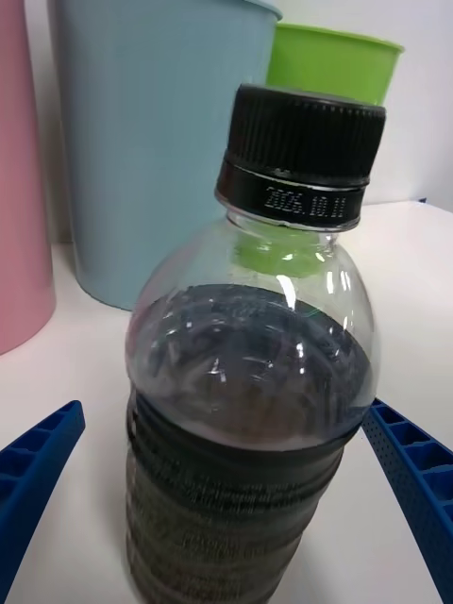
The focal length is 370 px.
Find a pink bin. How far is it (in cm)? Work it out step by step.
Location: (27, 296)
Endpoints: (27, 40), (27, 340)
Size in the image = 340 − 40 = 300 px
Actual size ≈ 18.9 cm
Depth = focal length × actual size / size in the image = 370 × 18.9 / 300 = 23.3 cm
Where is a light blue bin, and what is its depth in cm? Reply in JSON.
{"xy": [146, 111], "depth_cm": 23.3}
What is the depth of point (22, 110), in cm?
21.1
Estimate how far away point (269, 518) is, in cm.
10.3
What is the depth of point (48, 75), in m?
0.319
